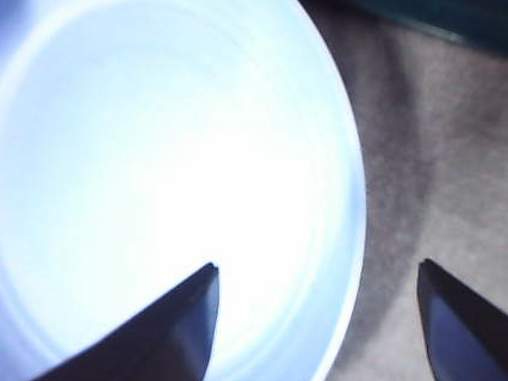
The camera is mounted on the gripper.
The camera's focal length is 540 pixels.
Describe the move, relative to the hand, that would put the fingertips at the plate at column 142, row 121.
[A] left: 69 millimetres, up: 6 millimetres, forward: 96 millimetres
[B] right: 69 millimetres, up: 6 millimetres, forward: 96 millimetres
A
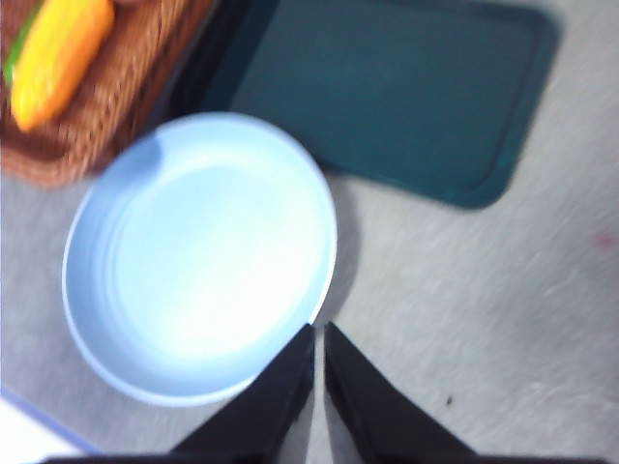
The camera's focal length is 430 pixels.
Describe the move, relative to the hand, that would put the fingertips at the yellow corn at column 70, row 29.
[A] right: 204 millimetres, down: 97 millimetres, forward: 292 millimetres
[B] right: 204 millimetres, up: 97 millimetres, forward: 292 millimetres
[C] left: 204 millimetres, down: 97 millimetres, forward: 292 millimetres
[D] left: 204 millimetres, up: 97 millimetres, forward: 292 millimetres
D
